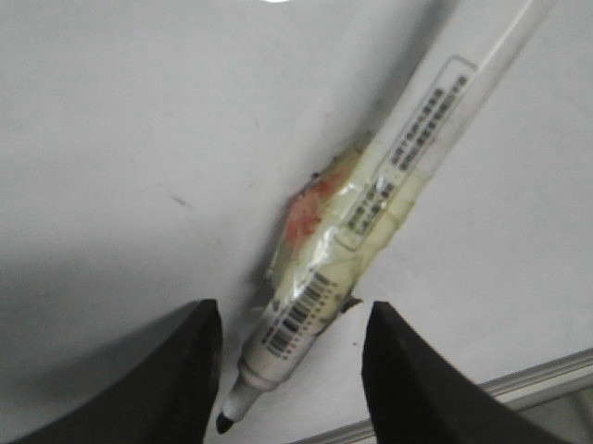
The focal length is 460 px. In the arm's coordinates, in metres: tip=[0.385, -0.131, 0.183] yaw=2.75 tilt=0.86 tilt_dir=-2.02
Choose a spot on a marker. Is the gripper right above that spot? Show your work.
Marker: pixel (346, 215)
Spot straight below the gripper: (295, 333)
Error right in the picture ~ 0.008 m
Error up in the picture ~ 0.020 m
Picture right, in the arm's axes = (cos(yaw), sin(yaw)) = (cos(2.75), sin(2.75)) = (-0.924, 0.382)
Picture up, in the arm's axes = (-sin(yaw), cos(yaw)) = (-0.382, -0.924)
Move = error right * picture right + error up * picture up = 0.008 * (-0.924, 0.382) + 0.020 * (-0.382, -0.924) = (-0.015, -0.015) m
Goal = tip + move = (0.385, -0.131) + (-0.015, -0.015) = (0.370, -0.146) m
Distance to move = sqrt((-0.015)**2 + (-0.015)**2) = 0.021 m
Lined up (within 0.02 m)? 0.021 >= 0.02, so no
